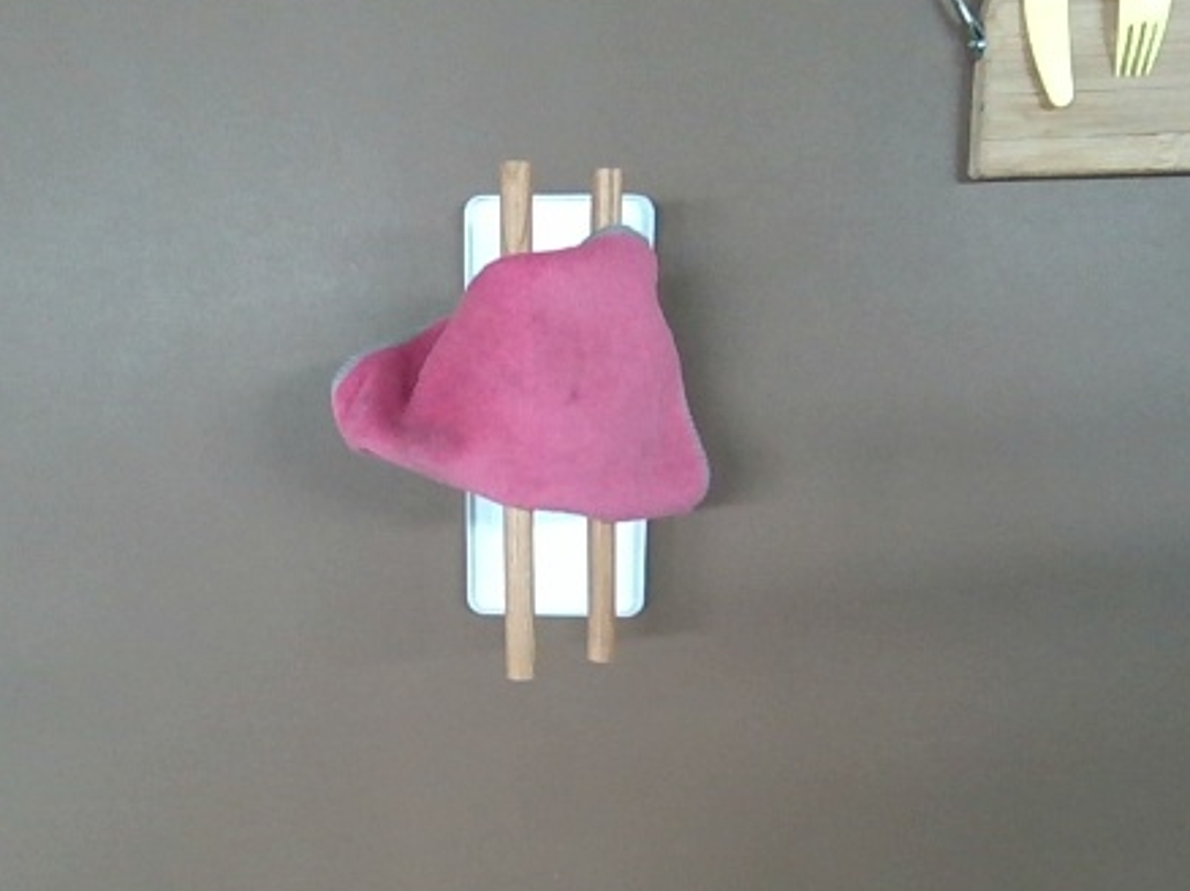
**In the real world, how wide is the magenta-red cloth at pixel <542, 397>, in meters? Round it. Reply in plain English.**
0.11 metres wide.

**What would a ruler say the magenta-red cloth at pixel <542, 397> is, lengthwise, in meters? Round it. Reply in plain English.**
I'd say 0.16 metres.

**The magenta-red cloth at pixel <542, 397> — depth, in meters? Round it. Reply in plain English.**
It's about 0.48 metres away.

